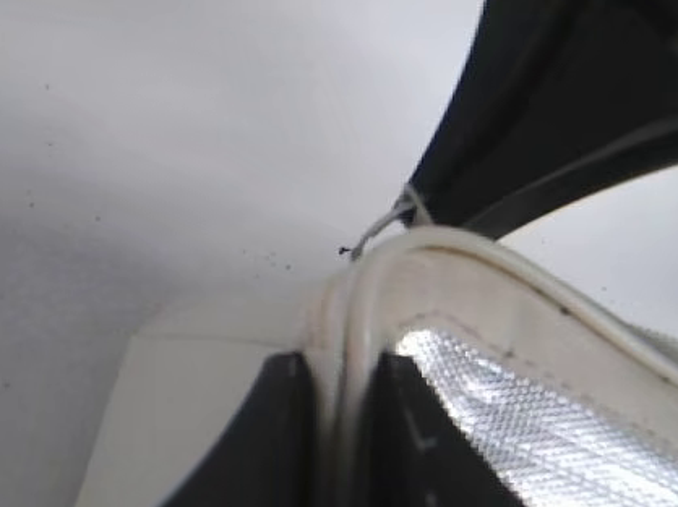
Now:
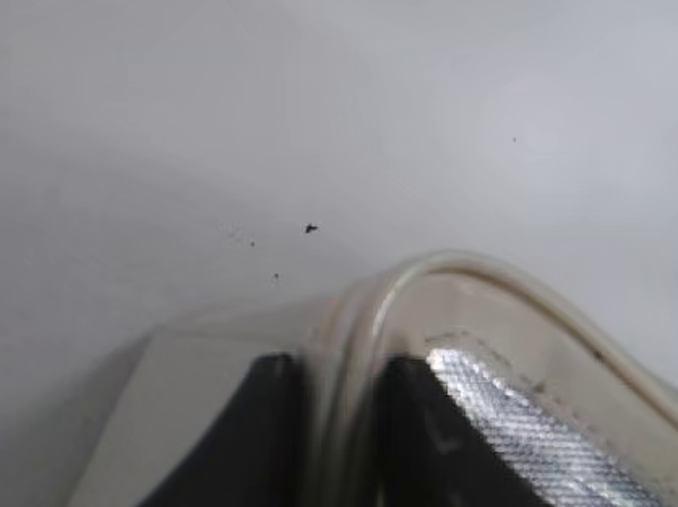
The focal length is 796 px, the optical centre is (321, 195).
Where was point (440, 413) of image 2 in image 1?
on the gripper
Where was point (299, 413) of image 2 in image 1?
on the gripper
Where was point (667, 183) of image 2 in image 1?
out of view
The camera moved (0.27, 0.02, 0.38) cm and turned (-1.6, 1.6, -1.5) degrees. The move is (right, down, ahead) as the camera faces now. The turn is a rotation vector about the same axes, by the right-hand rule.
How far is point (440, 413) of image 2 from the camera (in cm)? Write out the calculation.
Match in image 1: it moves with the camera, so can't triangulate
Depth by eye ≈ 9.7 cm
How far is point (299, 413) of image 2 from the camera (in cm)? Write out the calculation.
Match in image 1: it moves with the camera, so can't triangulate
Depth by eye ≈ 11.0 cm
